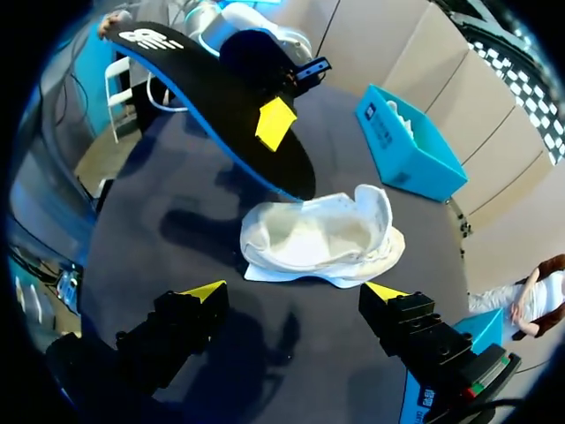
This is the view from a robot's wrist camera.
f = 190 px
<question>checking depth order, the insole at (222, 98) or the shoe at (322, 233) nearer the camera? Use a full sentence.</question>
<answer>Of the insole at (222, 98) and the shoe at (322, 233), nearest the camera position is the insole.</answer>
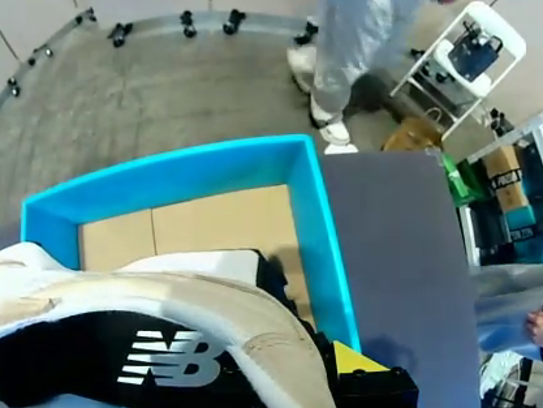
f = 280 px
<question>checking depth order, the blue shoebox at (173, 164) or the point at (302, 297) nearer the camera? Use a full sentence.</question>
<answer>Of the blue shoebox at (173, 164) and the point at (302, 297), nearest the camera position is the blue shoebox at (173, 164).</answer>
